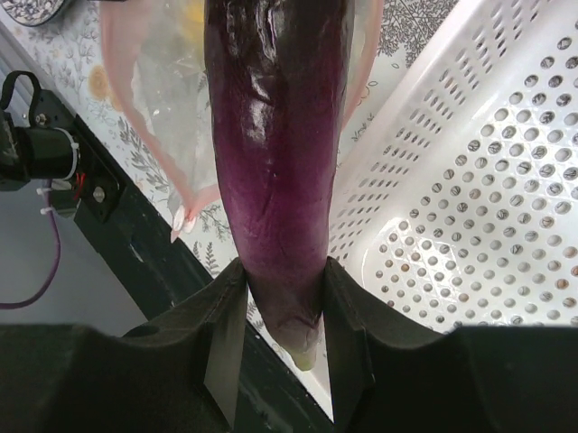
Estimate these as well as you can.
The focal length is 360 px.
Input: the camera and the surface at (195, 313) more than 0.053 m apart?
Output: yes
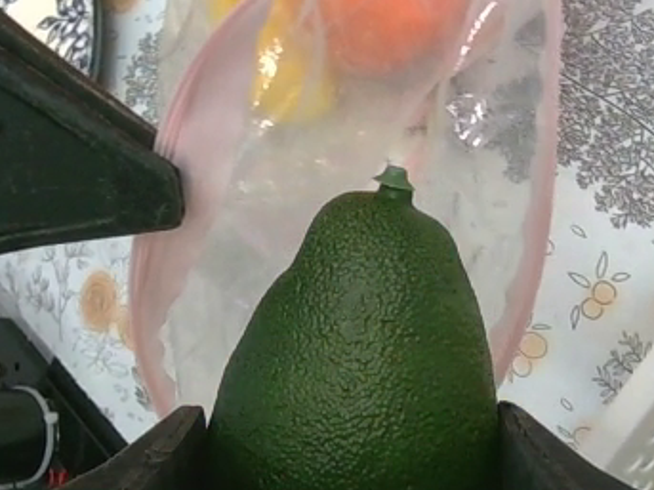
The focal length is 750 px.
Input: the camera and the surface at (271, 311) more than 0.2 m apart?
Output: no
